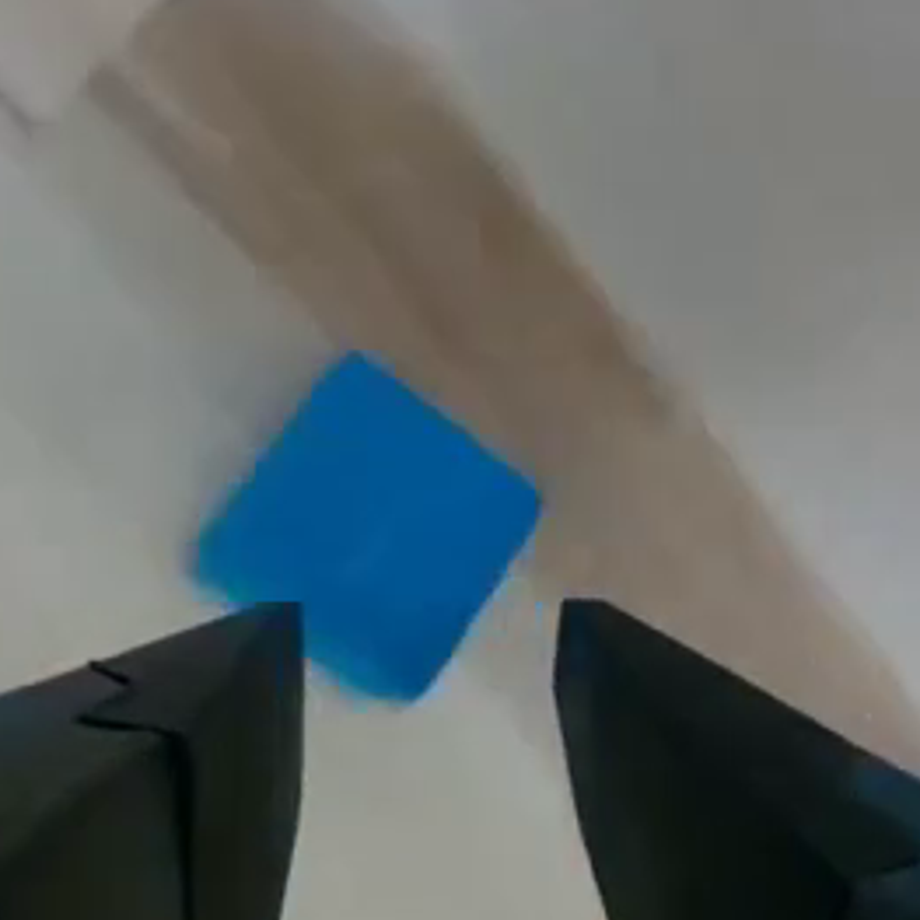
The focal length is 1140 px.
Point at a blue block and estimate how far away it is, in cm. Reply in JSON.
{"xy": [372, 522], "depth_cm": 13.4}
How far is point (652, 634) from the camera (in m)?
0.096
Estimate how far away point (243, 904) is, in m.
0.076
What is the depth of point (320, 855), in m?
0.167
